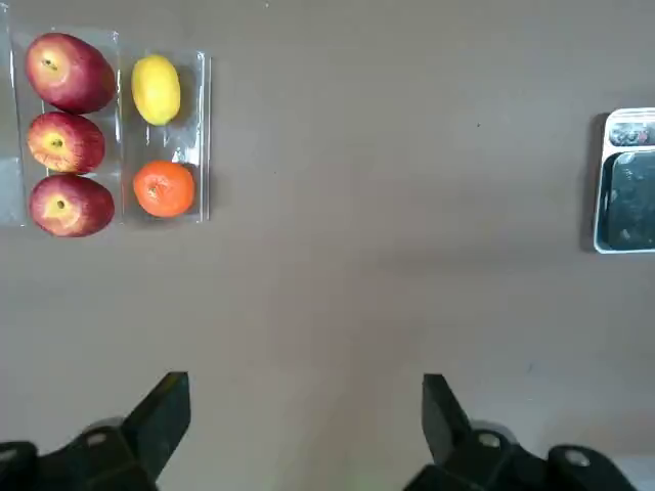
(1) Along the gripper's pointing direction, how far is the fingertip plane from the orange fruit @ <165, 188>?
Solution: 352 millimetres
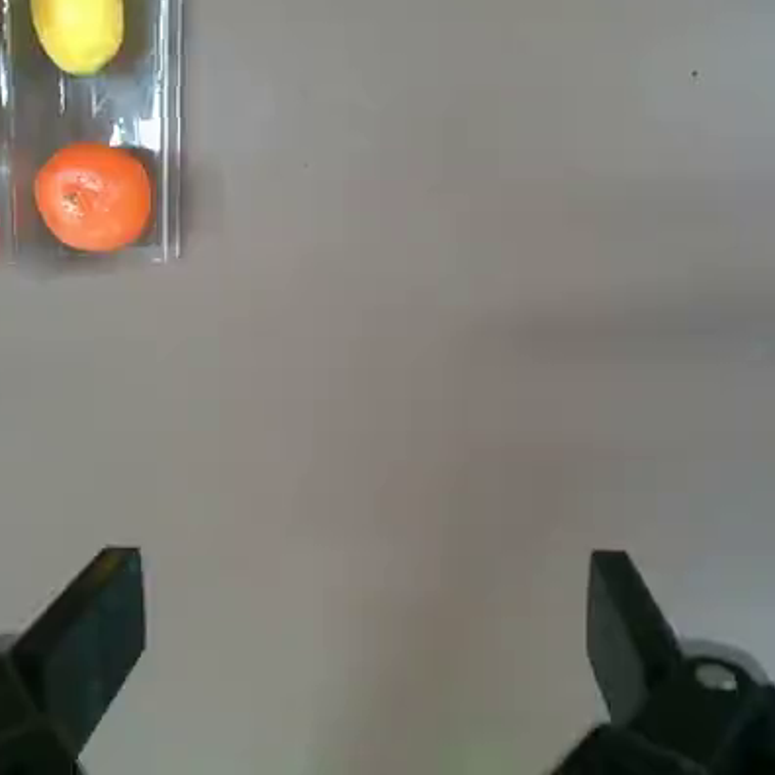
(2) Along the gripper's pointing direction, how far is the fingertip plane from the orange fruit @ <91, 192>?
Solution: 350 millimetres
